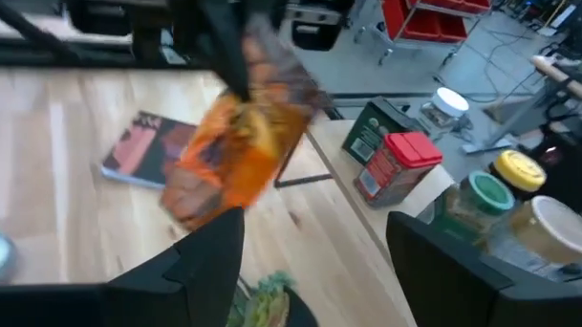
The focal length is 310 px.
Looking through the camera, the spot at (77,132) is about 48 cm away.
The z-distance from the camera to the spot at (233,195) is 16 cm.
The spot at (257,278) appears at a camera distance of 42 cm.
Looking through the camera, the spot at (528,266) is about 28 cm away.
